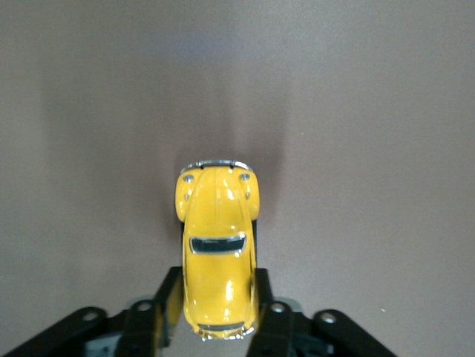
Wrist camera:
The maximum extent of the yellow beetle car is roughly 9.2 centimeters.
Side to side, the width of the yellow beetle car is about 3.7 centimeters.
